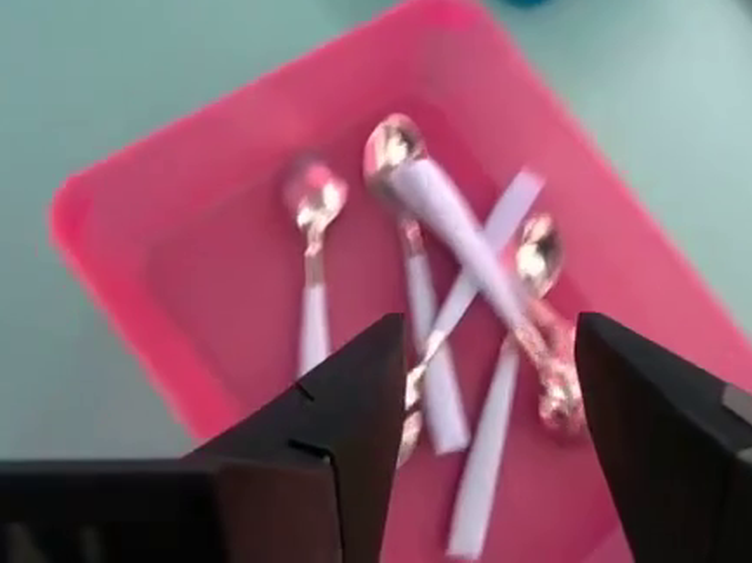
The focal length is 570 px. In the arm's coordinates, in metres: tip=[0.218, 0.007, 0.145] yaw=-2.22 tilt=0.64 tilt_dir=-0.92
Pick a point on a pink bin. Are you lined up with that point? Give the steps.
Pink bin: at (127, 225)
Going straight down, the gripper lands at: (405, 383)
Error right in the image ≈ -0.117 m
Error up in the image ≈ 0.058 m
Image right, in the arm's axes = (cos(yaw), sin(yaw)) = (cos(-2.22), sin(-2.22)) = (-0.605, -0.797)
Image up, in the arm's axes = (-sin(yaw), cos(yaw)) = (0.797, -0.605)
Move = error right × image right + error up × image up = -0.117 × (-0.605, -0.797) + 0.058 × (0.797, -0.605) = (0.117, 0.058) m
Goal = tip + move = (0.218, 0.007) + (0.117, 0.058) = (0.335, 0.065) m
Length of the move = √(0.117² + 0.058²) = 0.131 m
Lined up (within 0.02 m)? 0.131 ≥ 0.02, so no
